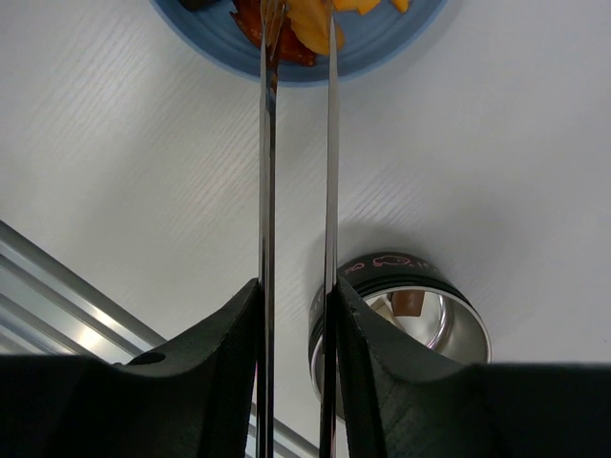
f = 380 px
Question: Looking at this photo, is the spot at pixel (114, 260) or the blue plate at (371, 48) farther from where the picture was taken? Format: JSON
Answer: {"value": "spot at pixel (114, 260)"}

Question: Measure the straight-line distance from the spot at pixel (527, 123) to the blue plate at (371, 48). In metres, please. Format: JSON
Answer: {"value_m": 0.123}

Question: what is distance of the spot at pixel (277, 195) to the camera
In metres, please. Format: JSON
Answer: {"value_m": 0.271}

Question: Looking at this photo, what's the depth of the spot at pixel (527, 123), in metres? Format: JSON
Answer: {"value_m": 0.258}

Question: Would you say the spot at pixel (449, 15) lies more than 0.1 meters from where the camera is? Format: JSON
Answer: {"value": true}

